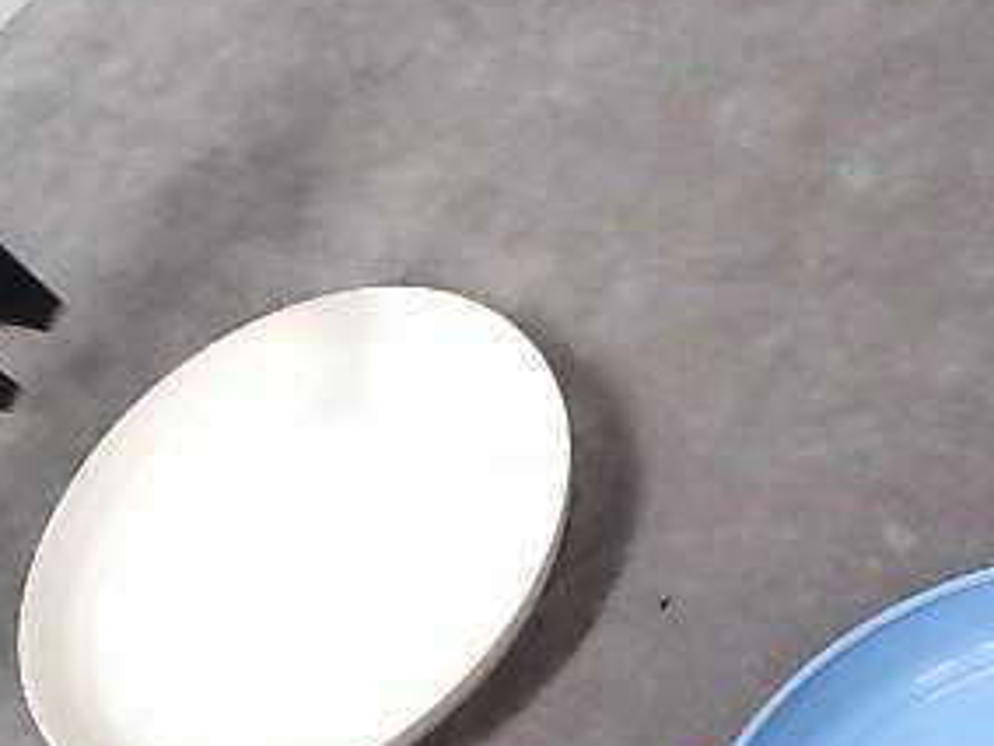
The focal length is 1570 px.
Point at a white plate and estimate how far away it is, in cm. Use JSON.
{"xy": [306, 541], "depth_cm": 53.0}
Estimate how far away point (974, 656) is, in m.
0.393
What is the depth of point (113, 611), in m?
0.536
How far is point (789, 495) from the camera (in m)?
0.459
